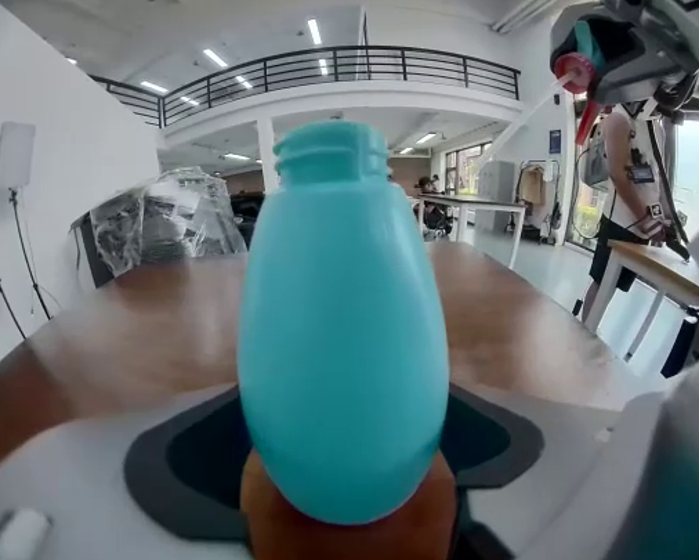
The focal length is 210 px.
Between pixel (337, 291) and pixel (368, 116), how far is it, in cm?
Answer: 471.5 cm
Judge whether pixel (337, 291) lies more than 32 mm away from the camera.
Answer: yes
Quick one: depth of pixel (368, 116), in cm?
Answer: 348.3 cm
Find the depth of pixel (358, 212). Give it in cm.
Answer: 5.8 cm
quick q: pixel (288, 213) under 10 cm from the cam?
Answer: yes
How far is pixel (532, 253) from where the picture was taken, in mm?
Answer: 2590 mm
